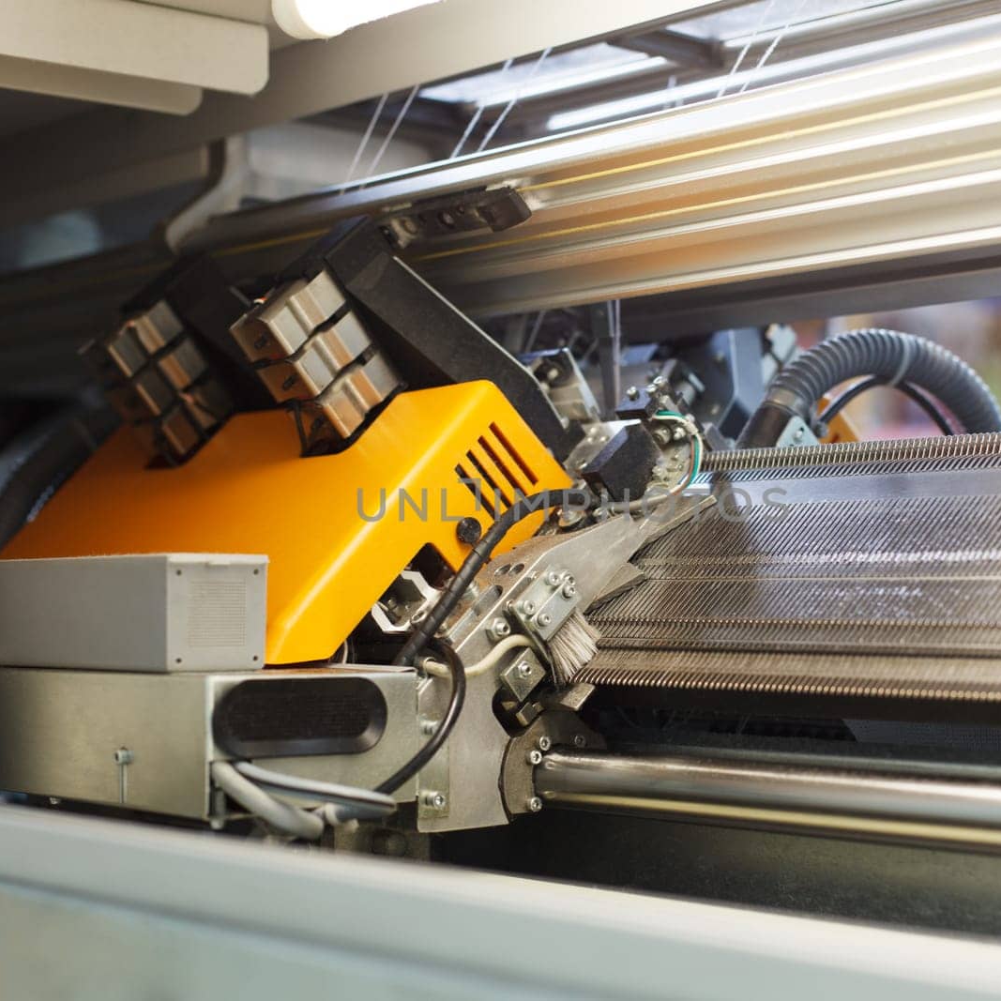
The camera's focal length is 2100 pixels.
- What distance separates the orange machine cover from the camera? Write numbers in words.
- Five feet
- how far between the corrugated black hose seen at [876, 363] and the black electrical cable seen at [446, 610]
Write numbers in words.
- Two feet
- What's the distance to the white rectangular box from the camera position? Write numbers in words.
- Four feet
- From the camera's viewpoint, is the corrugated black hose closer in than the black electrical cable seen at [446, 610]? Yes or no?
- No
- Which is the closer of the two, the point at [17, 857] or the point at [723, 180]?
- The point at [17, 857]
